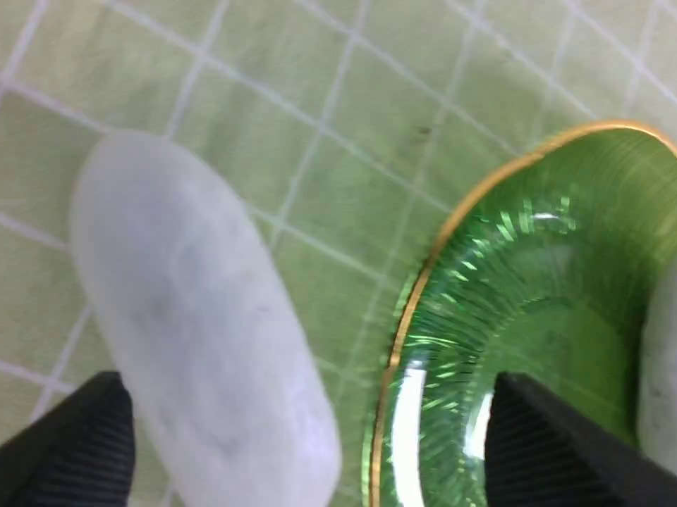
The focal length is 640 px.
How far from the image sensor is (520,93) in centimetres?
29.0

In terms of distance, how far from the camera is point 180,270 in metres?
0.169

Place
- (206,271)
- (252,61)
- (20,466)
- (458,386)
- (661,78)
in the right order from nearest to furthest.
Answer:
(20,466), (206,271), (252,61), (458,386), (661,78)

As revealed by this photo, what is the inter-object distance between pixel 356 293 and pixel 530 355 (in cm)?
9.5

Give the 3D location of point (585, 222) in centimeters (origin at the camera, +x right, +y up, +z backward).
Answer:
(10.7, 1.3, -28.5)

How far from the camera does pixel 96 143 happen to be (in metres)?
0.198

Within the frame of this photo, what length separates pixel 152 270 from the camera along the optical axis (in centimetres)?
17.0

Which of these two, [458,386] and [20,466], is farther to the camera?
[458,386]

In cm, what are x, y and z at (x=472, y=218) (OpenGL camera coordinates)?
(4.7, 1.2, -23.0)

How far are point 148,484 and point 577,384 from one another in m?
0.203

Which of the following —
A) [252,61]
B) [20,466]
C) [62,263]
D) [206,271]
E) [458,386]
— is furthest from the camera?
[458,386]

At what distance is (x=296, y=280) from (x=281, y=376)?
0.067 meters

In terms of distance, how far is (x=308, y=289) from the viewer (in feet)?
0.773

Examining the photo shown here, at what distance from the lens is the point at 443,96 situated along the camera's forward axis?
0.269 m

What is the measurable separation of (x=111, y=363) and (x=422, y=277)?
4.14 inches

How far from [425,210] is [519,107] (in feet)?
0.230

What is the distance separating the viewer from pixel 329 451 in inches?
6.95

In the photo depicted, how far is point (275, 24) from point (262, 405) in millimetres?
139

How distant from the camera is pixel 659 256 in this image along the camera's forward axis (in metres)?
0.309

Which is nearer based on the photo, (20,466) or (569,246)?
(20,466)

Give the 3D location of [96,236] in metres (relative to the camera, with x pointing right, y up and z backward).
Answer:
(-0.069, 0.005, -0.178)

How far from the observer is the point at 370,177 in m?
0.251

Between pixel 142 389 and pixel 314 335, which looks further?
pixel 314 335
